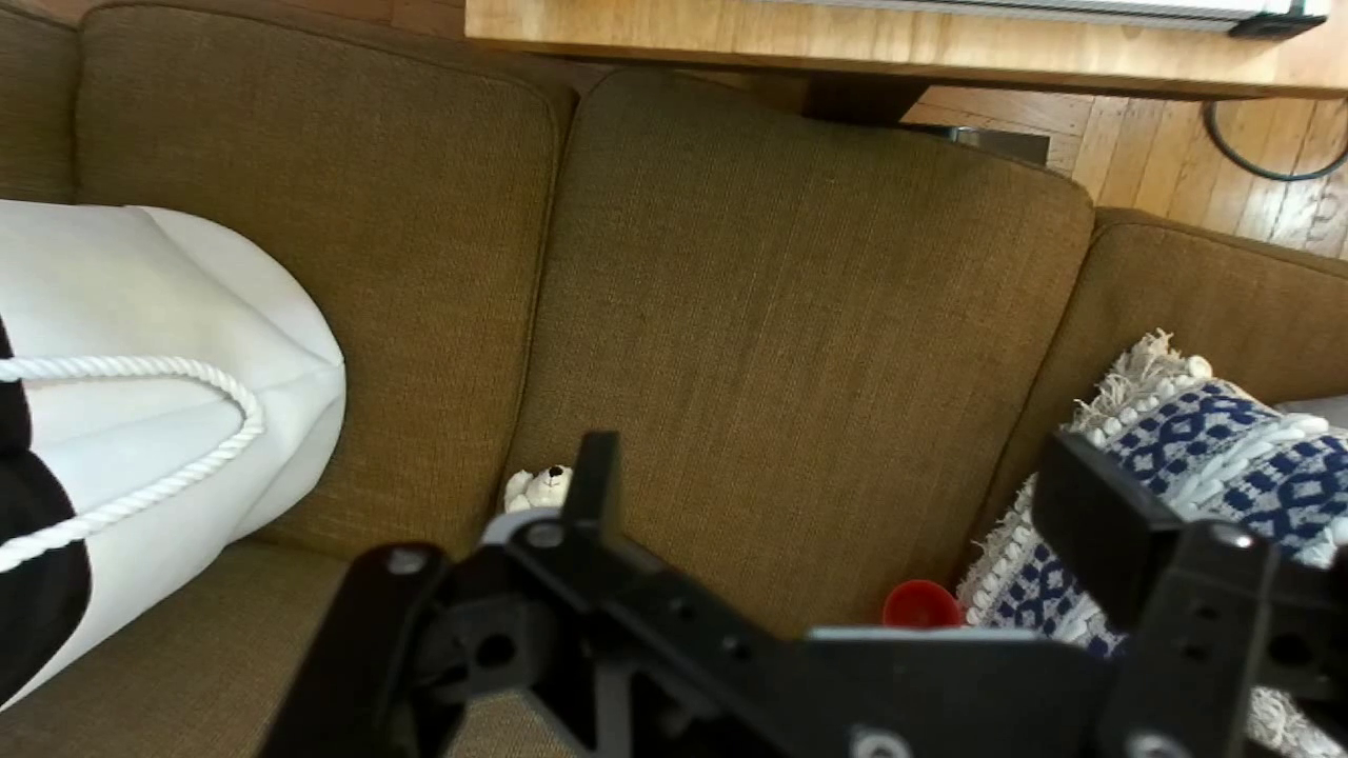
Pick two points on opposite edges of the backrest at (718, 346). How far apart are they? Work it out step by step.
Real span: about 52.8 cm
Endpoints: (539, 296), (1010, 428)
Span in the image = sqrt((1010 - 539)^2 + (428 - 296)^2) = 489 px
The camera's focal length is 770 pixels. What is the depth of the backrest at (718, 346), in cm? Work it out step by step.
Depth = focal length * real span / span in the image = 770 * 52.8 / 489 = 83.1 cm
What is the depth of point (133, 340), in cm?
60.7
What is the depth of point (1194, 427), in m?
0.648
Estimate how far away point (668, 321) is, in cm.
83.5
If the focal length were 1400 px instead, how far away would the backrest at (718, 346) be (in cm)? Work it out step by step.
Depth = focal length * real span / span in the image = 1400 * 52.8 / 489 = 151.2 cm
